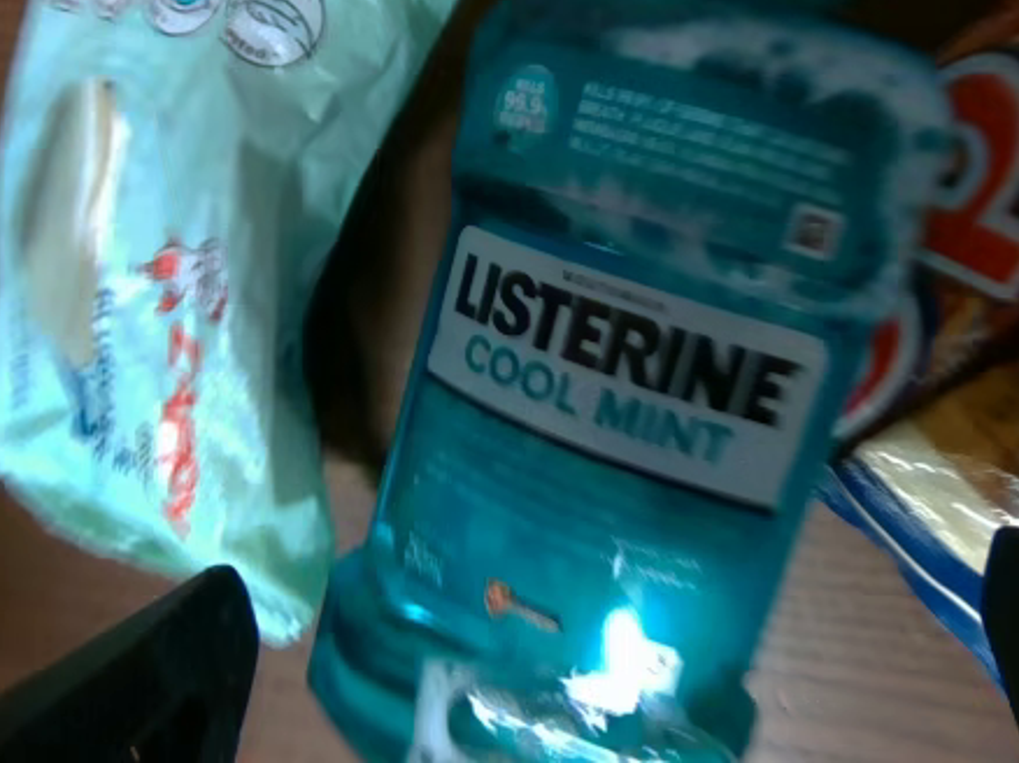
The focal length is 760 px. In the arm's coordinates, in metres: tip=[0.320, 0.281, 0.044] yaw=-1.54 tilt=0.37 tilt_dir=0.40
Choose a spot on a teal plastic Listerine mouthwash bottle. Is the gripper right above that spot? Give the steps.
Teal plastic Listerine mouthwash bottle: at (701, 145)
Where the gripper would land: (603, 581)
Error right in the picture ≈ 0.013 m
Error up in the picture ≈ 0.060 m
Picture right, in the arm's axes = (cos(yaw), sin(yaw)) = (cos(-1.54), sin(-1.54)) = (0.031, -1.000)
Picture up, in the arm's axes = (-sin(yaw), cos(yaw)) = (1.000, 0.031)
Move = error right · picture right + error up · picture up = 0.013 · (0.031, -1.000) + 0.060 · (1.000, 0.031) = (0.060, -0.011) m
Target = tip + move = (0.320, 0.281) + (0.060, -0.011) = (0.380, 0.270) m
Distance to move = √(0.060² + (-0.011)²) = 0.061 m
Lined up (within 0.02 m)? 0.061 ≥ 0.02, so no
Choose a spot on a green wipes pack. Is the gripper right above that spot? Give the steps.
Green wipes pack: at (224, 45)
Where the gripper would land: (603, 581)
Error right in the picture ≈ -0.055 m
Error up in the picture ≈ 0.076 m
Picture right, in the arm's axes = (cos(yaw), sin(yaw)) = (cos(-1.54), sin(-1.54)) = (0.031, -1.000)
Picture up, in the arm's axes = (-sin(yaw), cos(yaw)) = (1.000, 0.031)
Move = error right · picture right + error up · picture up = -0.055 · (0.031, -1.000) + 0.076 · (1.000, 0.031) = (0.074, 0.057) m
Target = tip + move = (0.320, 0.281) + (0.074, 0.057) = (0.394, 0.338) m
Distance to move = √(0.074² + 0.057²) = 0.093 m
Lined up (within 0.02 m)? 0.093 ≥ 0.02, so no
